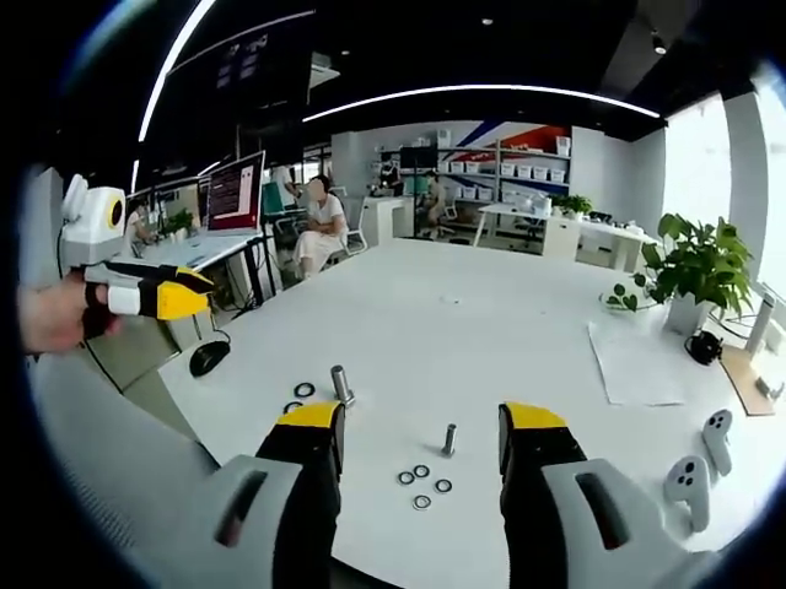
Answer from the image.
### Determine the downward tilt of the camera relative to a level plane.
25°

